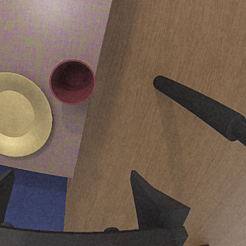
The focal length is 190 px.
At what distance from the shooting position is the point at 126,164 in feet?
4.283

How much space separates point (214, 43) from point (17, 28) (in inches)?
46.39

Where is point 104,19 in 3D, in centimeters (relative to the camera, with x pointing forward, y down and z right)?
(35.7, -21.7, -3.3)

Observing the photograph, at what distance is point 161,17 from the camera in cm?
96.8

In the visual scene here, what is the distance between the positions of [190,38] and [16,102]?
1060 millimetres

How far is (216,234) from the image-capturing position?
2146 millimetres

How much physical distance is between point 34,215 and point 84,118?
1.832ft

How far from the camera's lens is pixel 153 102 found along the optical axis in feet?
3.813

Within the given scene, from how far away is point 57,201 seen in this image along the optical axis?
2.647 ft

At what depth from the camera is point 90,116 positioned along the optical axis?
43.90 inches

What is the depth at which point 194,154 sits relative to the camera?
1.404 meters

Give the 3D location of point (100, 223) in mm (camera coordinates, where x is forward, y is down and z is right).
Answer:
(1524, 894, -172)

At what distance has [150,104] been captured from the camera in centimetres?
116.4

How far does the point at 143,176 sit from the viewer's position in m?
1.385

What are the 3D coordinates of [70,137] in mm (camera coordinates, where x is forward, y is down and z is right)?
(445, 34, -126)
